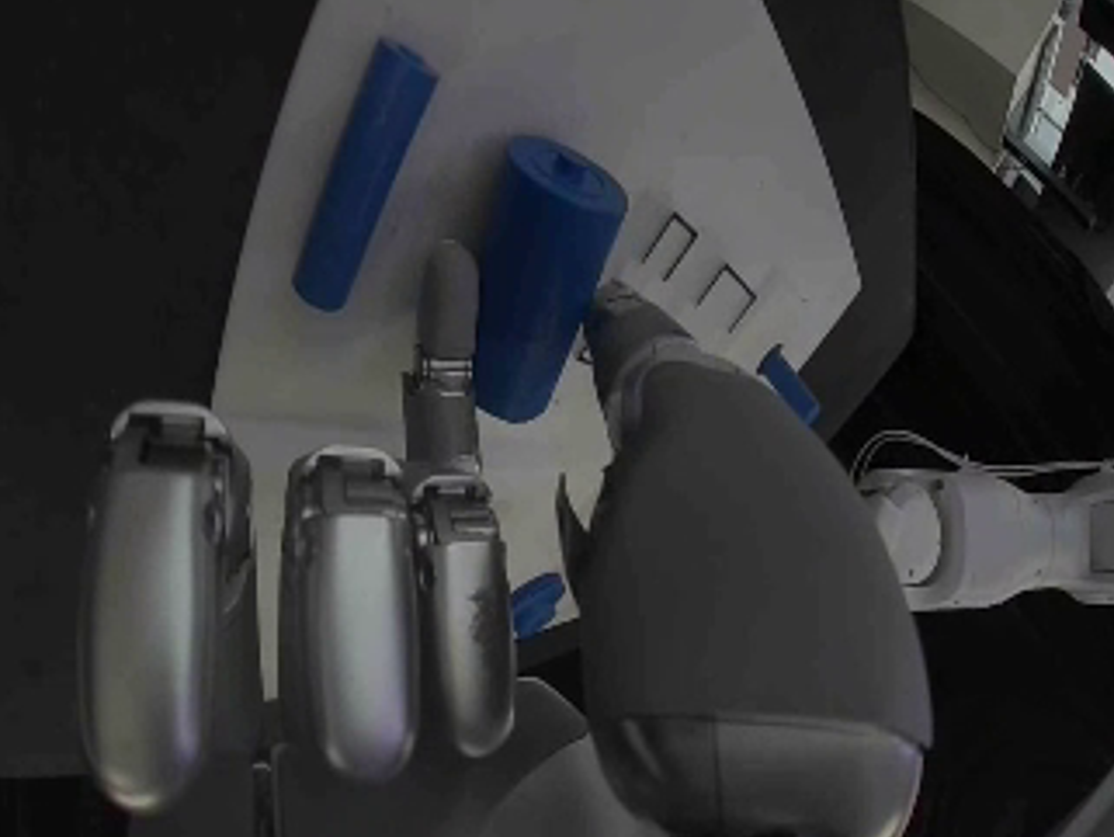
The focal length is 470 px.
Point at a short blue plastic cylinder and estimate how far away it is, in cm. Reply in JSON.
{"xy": [543, 276], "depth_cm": 11.1}
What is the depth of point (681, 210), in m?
0.16
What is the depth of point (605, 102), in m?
0.12
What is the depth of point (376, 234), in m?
0.11
